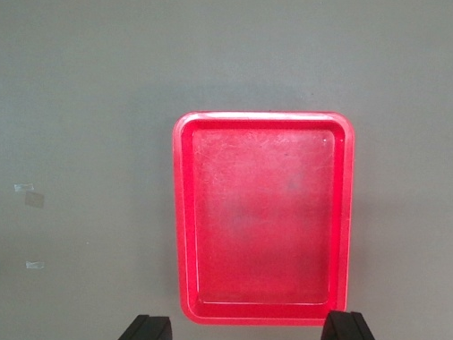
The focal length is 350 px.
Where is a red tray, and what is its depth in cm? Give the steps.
Pixel: (264, 178)
Edge pixels: (263, 113), (263, 323)
Size in pixels = 323 − 113 = 210 px
Actual size ≈ 32.9 cm
Distance = focal length × actual size ÷ size in pixels = 350 × 32.9 ÷ 210 = 54.8 cm
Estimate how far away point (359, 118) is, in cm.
52.5
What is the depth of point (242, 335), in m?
0.595
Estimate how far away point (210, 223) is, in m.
0.556
